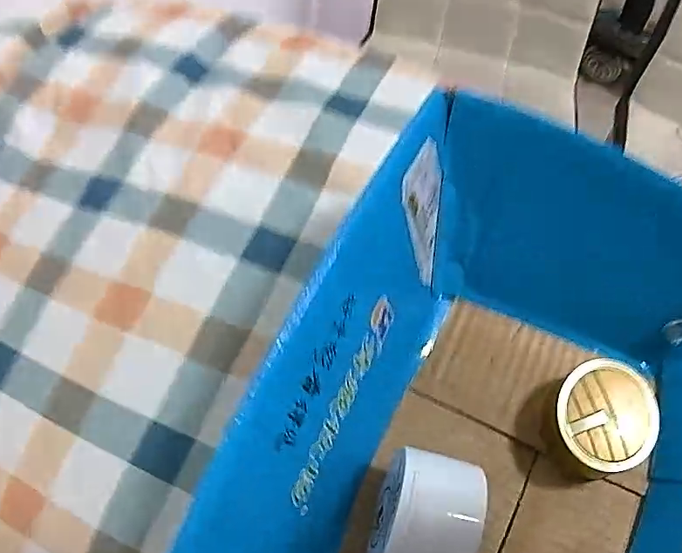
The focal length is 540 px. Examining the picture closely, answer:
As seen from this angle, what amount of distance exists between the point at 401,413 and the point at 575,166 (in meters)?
0.16

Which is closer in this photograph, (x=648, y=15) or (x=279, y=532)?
(x=279, y=532)

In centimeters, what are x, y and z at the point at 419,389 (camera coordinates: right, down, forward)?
(4.4, 6.3, 29.2)

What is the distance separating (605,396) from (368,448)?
0.434 ft

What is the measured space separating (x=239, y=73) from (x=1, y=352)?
11.44 inches

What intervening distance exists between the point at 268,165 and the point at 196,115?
8.5cm

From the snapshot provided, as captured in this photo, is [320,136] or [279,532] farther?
[320,136]

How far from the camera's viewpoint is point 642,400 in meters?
0.26

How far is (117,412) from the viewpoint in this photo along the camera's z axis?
11.48 inches

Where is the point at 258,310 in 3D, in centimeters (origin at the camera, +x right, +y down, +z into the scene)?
(-5.0, 2.0, 32.4)

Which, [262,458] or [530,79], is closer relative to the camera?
[262,458]

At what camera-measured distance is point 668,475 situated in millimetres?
249

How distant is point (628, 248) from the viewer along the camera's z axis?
265 millimetres

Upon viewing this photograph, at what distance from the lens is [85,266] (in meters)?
0.34

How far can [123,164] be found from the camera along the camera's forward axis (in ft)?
1.26

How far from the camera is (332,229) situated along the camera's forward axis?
1.159ft

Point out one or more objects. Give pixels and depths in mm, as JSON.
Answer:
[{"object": "open blue cardboard box", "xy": [594, 232], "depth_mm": 270}, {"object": "gold-lidded jar", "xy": [607, 420], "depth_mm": 251}, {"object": "white round jar", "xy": [428, 529], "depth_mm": 200}, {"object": "checked cloth", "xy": [0, 302], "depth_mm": 331}]

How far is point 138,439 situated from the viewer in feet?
0.93
